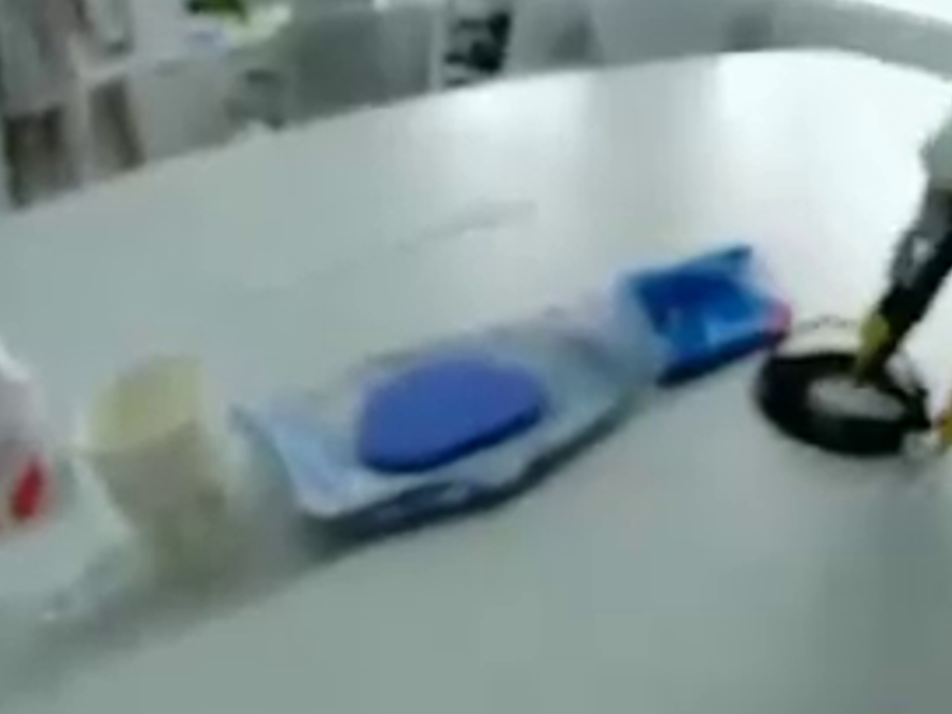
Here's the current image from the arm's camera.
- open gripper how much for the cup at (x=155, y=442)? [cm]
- About 5.9 centimetres.
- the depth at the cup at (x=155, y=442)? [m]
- About 0.288 metres from the camera.
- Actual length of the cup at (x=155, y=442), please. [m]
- around 0.099 metres
